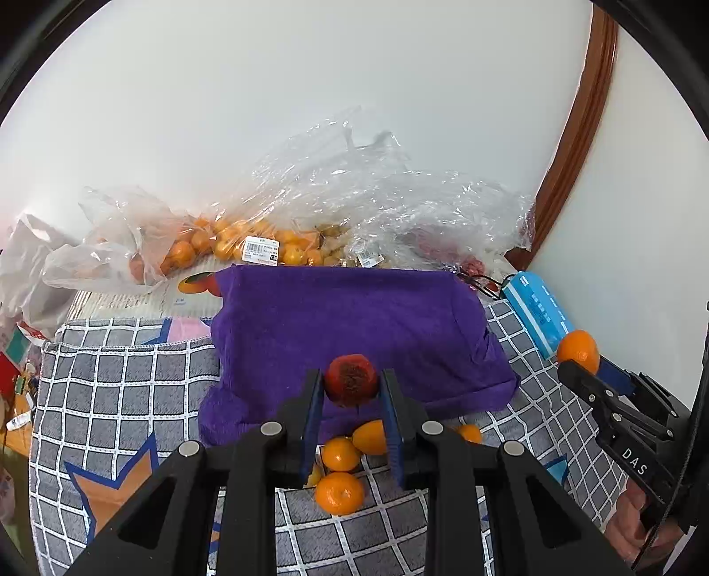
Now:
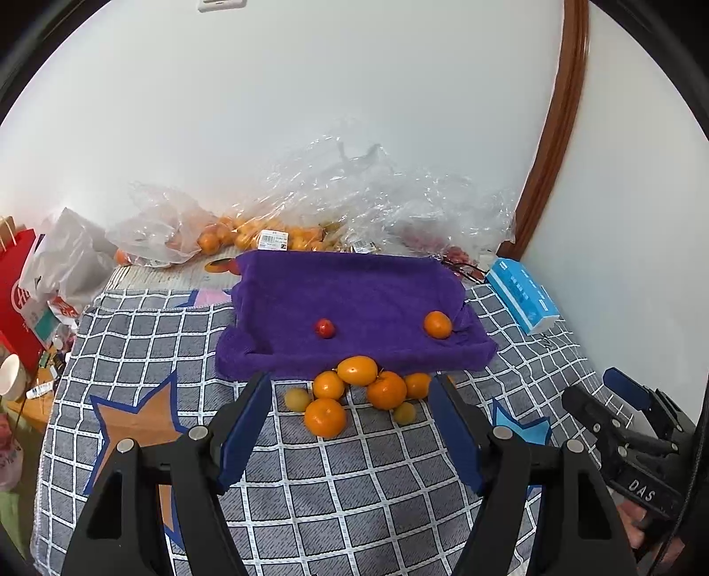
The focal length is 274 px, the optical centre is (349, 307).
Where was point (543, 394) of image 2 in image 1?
[561, 429]
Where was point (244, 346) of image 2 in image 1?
[235, 413]
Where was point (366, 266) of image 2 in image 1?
[374, 282]
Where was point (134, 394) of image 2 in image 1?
[111, 464]
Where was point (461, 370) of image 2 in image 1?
[483, 412]
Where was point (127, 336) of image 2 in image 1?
[94, 382]
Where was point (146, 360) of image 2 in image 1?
[118, 417]
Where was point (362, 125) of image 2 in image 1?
[371, 108]
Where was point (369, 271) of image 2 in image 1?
[378, 288]
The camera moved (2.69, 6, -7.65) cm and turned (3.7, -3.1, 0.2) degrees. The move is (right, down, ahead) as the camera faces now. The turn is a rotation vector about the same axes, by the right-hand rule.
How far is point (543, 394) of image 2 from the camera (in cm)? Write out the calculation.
Same point in image 1: (561, 429)
Lens distortion: too large to triangulate
Depth ≈ 32.9 cm
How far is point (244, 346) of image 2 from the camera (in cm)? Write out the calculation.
Same point in image 1: (235, 413)
Lens distortion: too large to triangulate
Depth ≈ 27.3 cm
